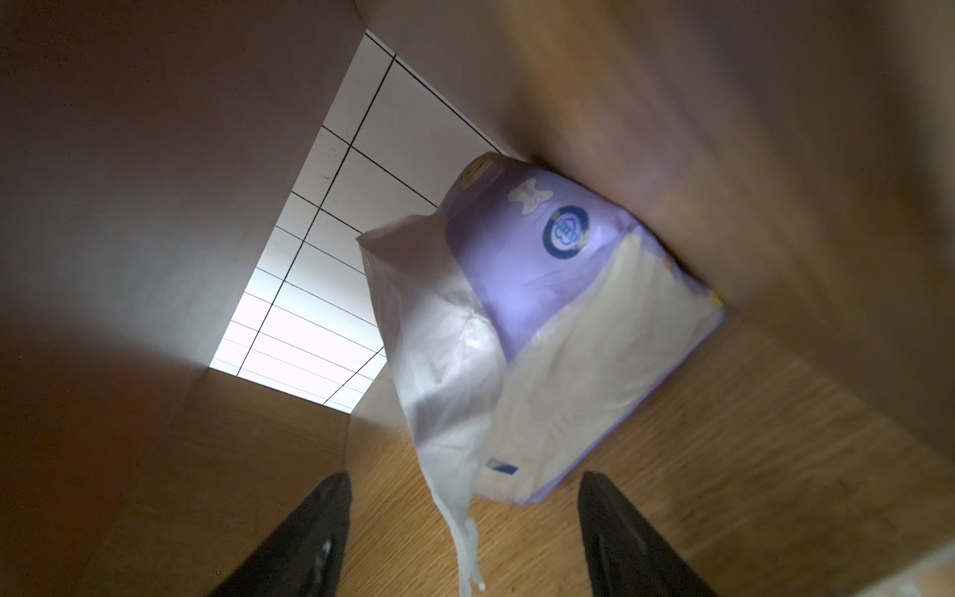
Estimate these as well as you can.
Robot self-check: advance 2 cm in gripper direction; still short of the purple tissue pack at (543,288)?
Yes
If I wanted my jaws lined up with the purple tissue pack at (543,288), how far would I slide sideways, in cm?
Right: 2.5 cm
